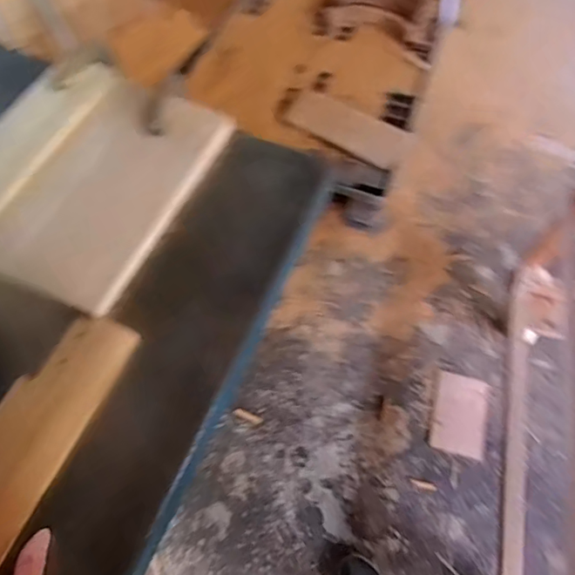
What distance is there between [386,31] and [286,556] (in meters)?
1.886

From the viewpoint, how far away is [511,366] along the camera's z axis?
1.451 m

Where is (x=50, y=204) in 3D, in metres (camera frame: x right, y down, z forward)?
(-0.283, -0.099, 0.592)

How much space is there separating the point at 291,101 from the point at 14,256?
1.336 m

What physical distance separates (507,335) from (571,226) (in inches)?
17.89

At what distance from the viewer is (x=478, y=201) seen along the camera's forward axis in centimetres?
181.9

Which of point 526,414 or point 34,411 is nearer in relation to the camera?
point 34,411

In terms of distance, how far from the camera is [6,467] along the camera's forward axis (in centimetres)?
45.9

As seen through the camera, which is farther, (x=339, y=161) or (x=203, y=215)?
(x=339, y=161)

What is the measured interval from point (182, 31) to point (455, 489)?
5.700ft

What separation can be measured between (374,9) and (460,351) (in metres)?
1.382

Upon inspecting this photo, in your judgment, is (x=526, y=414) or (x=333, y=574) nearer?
(x=333, y=574)

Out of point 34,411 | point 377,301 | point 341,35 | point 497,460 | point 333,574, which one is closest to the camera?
point 34,411

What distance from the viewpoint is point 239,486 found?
1.306 m

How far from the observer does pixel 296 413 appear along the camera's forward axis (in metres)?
1.410

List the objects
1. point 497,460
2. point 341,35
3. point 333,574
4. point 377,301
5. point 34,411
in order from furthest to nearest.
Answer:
point 341,35 > point 377,301 > point 497,460 > point 333,574 > point 34,411

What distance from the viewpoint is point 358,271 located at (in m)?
1.627

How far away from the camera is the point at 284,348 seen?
4.887ft

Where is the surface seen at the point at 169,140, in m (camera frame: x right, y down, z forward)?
(-0.152, -0.188, 0.636)

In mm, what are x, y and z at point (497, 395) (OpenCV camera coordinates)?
(609, 313, 1439)

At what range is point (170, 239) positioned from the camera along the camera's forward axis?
1.958 feet

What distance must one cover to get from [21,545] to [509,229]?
172.5cm

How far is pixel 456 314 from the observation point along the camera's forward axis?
5.227ft
